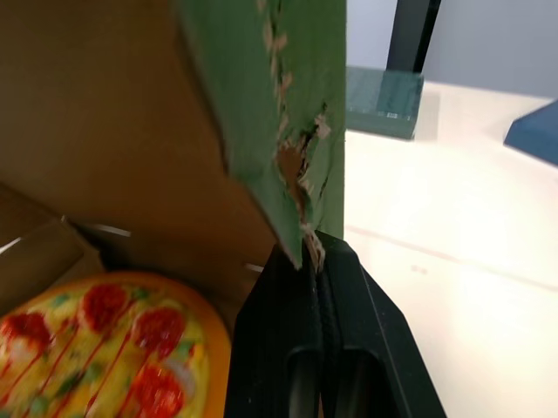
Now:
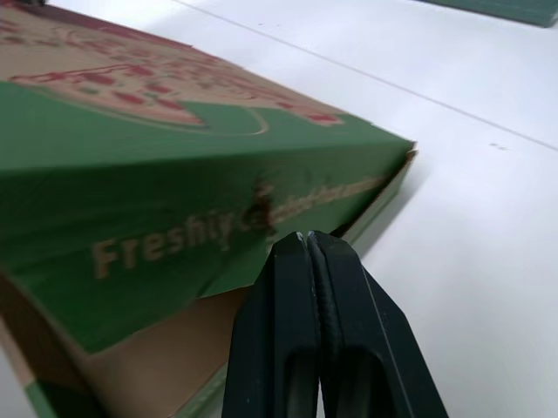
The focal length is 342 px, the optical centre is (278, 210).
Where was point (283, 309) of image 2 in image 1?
on the gripper
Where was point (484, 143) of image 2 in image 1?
[395, 264]
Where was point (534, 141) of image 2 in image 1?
[433, 251]
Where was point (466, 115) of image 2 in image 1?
[370, 237]
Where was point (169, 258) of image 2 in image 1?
on the gripper
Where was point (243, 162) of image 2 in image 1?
moved
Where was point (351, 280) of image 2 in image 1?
on the gripper
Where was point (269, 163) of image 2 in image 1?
moved
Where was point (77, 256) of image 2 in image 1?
on the gripper
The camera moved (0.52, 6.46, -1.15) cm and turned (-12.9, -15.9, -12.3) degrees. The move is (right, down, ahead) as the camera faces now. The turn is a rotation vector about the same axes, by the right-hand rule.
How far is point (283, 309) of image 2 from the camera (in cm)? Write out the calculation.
In image 1: it moves with the camera, so can't triangulate
Depth ≈ 6.3 cm
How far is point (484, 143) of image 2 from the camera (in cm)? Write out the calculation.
In image 1: (395, 264)
Lens distortion: small
Corrected for the turn = (395, 264) rotated by (12.9, 15.9, 12.3) degrees = (503, 226)
Parallax in y = 226 - 143 = 83 px
Pixels from centre = 226 - 210 = 16 px
Depth = (focal length · move down - pixels from centre · move ahead) / parallax = (342 · 6.46 - 16 · (-1.15)) / 83 = (2209.32 - (-18.4)) / 83 = 2227.72 / 83 = 26.8 cm
